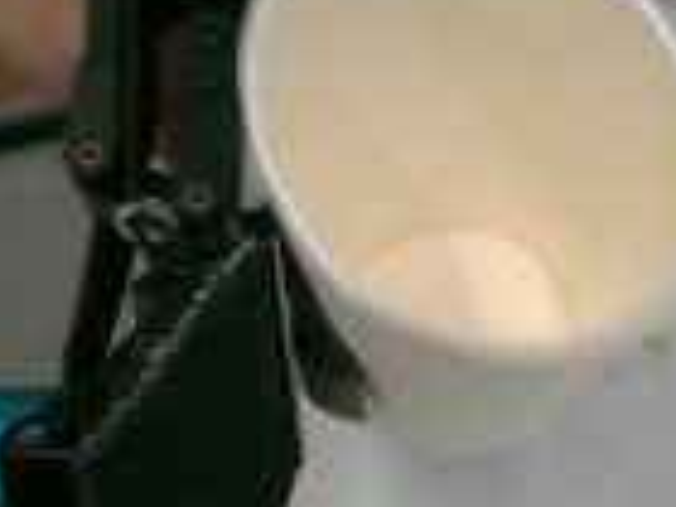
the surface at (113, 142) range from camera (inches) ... 8
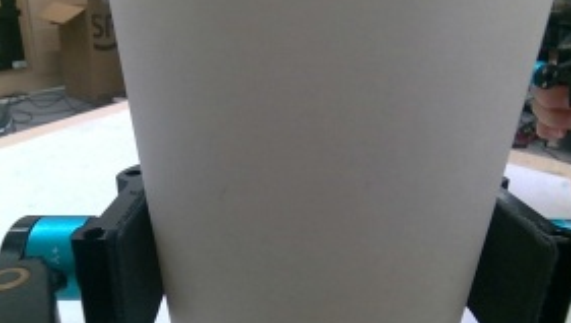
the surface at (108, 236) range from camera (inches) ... 3
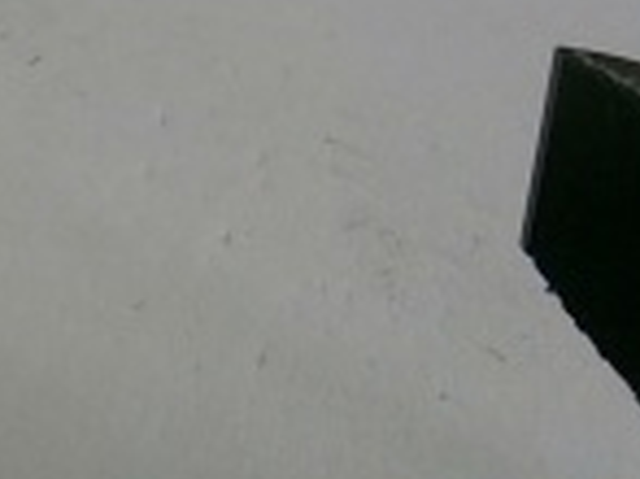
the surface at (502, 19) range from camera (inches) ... 12
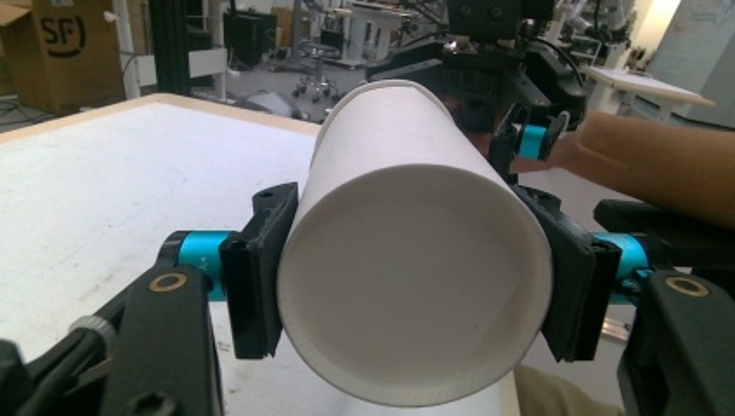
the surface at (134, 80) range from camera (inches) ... 76
